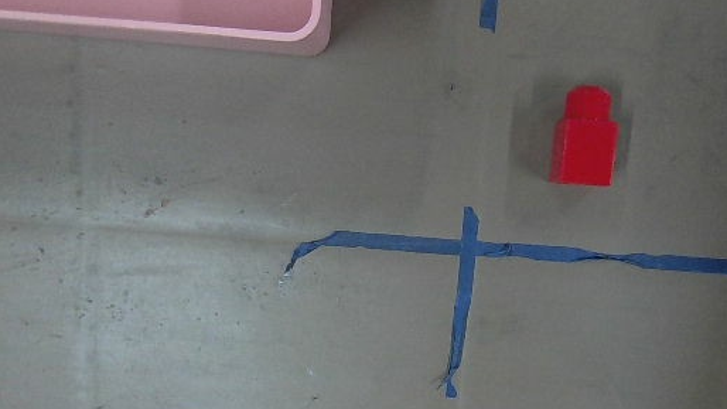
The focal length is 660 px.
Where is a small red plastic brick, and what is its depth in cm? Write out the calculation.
Position in the image: (584, 145)
Opposite edges: (581, 182), (591, 87)
Size in the image = √((591 - 581)² + (182 - 87)²) = 96 px
Actual size ≈ 5.7 cm
Distance = focal length × actual size / size in the image = 660 × 5.7 / 96 = 39.2 cm
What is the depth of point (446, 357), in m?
0.44
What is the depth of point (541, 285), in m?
0.43
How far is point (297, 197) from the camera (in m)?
0.42
